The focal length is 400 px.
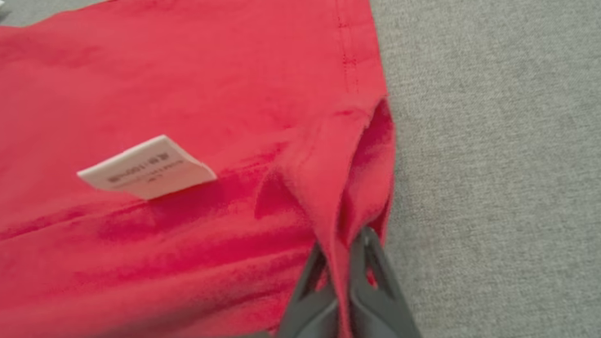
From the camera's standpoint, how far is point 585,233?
0.13m

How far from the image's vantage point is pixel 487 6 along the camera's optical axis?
0.20 m

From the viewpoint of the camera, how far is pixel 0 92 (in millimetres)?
248

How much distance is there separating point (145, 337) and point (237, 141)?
0.09 meters

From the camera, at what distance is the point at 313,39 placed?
0.679ft

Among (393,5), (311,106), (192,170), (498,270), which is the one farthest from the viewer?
(393,5)

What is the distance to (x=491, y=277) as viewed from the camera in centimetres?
13.1

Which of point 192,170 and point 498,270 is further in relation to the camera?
point 192,170

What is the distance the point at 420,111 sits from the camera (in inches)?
6.77

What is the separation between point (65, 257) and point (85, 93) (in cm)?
9.7

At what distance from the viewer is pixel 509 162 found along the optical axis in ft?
0.49

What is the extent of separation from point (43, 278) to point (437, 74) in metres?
0.19

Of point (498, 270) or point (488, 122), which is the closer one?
point (498, 270)

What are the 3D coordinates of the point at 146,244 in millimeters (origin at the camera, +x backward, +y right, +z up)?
(-161, -60, -30)

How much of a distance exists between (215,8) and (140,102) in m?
0.07

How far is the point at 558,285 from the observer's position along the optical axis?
0.406 ft

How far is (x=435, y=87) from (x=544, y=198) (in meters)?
0.07

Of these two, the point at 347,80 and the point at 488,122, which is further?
the point at 347,80

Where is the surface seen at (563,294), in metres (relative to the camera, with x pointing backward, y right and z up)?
(-0.122, 0.086, -0.041)

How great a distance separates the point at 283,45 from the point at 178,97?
5.9 cm

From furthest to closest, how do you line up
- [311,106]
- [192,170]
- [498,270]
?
[311,106], [192,170], [498,270]

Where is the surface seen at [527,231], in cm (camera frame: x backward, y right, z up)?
(-13.5, 8.0, -2.2)

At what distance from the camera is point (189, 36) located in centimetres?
23.4
